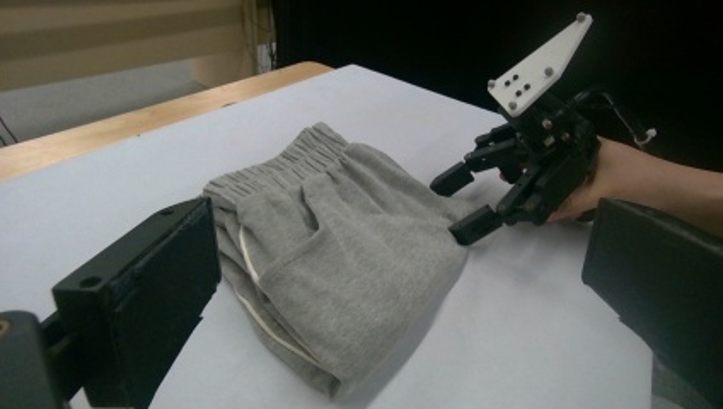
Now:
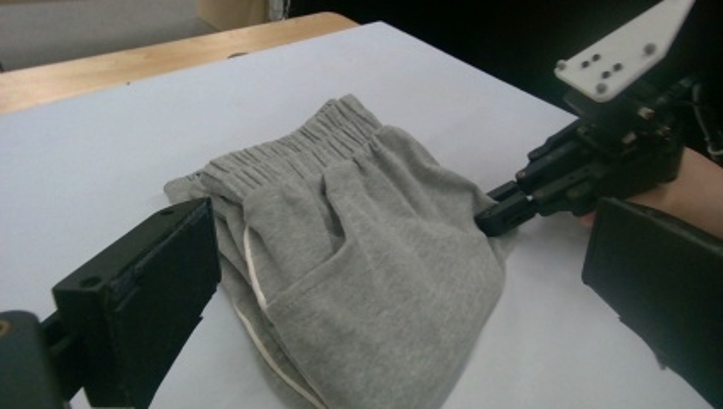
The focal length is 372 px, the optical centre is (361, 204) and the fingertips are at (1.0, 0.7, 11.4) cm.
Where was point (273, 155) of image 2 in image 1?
[260, 174]
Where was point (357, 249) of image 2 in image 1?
[330, 236]
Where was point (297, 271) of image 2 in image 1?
[280, 251]
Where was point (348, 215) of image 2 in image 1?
[323, 214]
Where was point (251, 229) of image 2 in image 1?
[244, 227]
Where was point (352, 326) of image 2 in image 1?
[325, 287]
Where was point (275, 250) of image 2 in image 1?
[262, 237]
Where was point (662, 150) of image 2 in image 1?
[575, 150]
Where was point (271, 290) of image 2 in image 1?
[262, 268]
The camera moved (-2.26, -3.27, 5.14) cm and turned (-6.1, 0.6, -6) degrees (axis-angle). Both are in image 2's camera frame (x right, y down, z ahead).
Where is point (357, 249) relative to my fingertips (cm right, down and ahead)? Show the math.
Same point in image 1: (330, 236)
Lens distortion: small
Corrected for the turn = (330, 236) rotated by (6.1, -0.6, 6) degrees = (325, 193)
Disparity in y = 193 - 249 = -56 px
Pixels from centre = 193 - 204 = -11 px
Depth = (focal length * move down - pixels from centre * move ahead) / disparity = (372 * (-3.27) - (-11) * 5.14) / (-56) = (-1216.44 - (-56.54)) / (-56) = -1159.9 / (-56) = 20.7 cm
Right of the camera = (x - centre x) * depth / focal length = (357 - 361) * 20.7 / 372 = -0.2 cm
Down from the camera = (y - centre y) * depth / focal length = (249 - 204) * 20.7 / 372 = 2.5 cm
From the fingertips = (right, down, depth) - fingertips = (-0.2, 2.5, 20.7) - (1.0, 0.7, 11.4) = (-1.2, 1.8, 9.3) cm
Between the fingers? no
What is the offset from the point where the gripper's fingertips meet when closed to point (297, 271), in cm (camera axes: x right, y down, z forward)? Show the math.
Same point in image 1: (280, 251)
Lens distortion: small
Corrected for the turn = (280, 251) rotated by (6.1, -0.6, 6) degrees = (274, 202)
Disparity in y = 202 - 271 = -69 px
Pixels from centre = 202 - 204 = -2 px
Depth = (focal length * move down - pixels from centre * move ahead) / disparity = (372 * (-3.27) - (-2) * 5.14) / (-69) = (-1216.44 - (-10.28)) / (-69) = -1206.16 / (-69) = 17.5 cm
Right of the camera = (x - centre x) * depth / focal length = (297 - 361) * 17.5 / 372 = -3.0 cm
Down from the camera = (y - centre y) * depth / focal length = (271 - 204) * 17.5 / 372 = 3.2 cm
From the fingertips = (right, down, depth) - fingertips = (-3.0, 3.2, 17.5) - (1.0, 0.7, 11.4) = (-4.0, 2.5, 6.1) cm
Between the fingers? no
